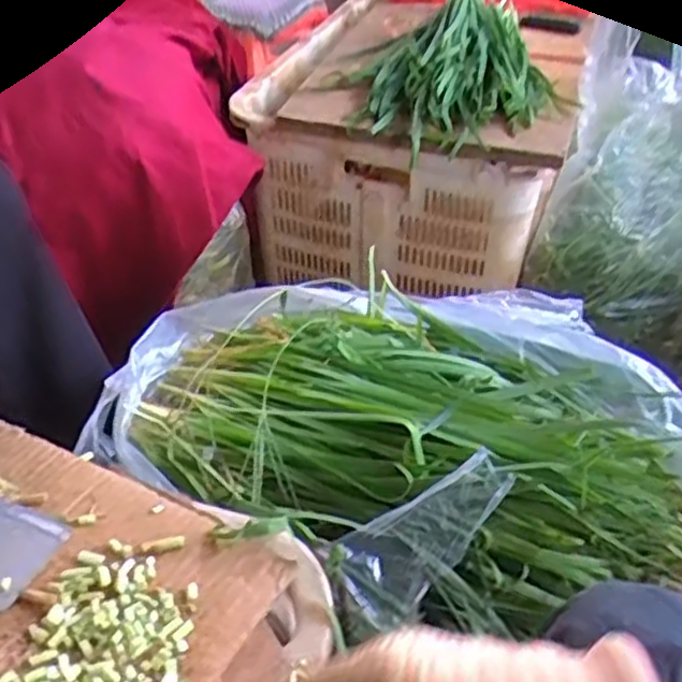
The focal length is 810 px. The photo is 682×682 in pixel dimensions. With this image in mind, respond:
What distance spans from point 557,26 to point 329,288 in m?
0.725

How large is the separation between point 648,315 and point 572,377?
13.88 inches

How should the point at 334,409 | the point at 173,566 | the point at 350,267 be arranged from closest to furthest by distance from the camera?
1. the point at 173,566
2. the point at 334,409
3. the point at 350,267

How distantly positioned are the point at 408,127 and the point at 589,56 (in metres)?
0.256

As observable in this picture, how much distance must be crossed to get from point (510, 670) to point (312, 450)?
1.292ft

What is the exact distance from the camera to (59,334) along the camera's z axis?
811mm

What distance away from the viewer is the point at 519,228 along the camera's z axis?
1036 mm

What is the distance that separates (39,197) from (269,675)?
0.684 m

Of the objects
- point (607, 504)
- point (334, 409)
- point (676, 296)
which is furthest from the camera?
point (676, 296)

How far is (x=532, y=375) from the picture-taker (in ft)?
2.352

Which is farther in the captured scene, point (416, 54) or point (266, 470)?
point (416, 54)

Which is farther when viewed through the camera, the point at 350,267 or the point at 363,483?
the point at 350,267

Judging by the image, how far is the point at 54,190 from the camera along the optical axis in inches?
37.42

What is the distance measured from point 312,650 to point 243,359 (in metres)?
0.310

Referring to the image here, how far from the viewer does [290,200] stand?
1141 millimetres

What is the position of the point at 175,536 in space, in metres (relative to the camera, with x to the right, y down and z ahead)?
(-0.108, 0.128, 0.522)

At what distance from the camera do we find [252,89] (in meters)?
1.144

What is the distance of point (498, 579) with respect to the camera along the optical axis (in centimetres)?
58.0

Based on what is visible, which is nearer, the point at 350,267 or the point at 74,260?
the point at 74,260

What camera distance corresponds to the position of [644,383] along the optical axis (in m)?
0.663

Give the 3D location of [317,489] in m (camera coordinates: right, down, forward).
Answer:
(-0.019, 0.116, 0.628)

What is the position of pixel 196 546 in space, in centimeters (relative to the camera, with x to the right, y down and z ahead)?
(-9.4, 13.4, 52.0)

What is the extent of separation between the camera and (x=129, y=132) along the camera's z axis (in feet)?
2.980
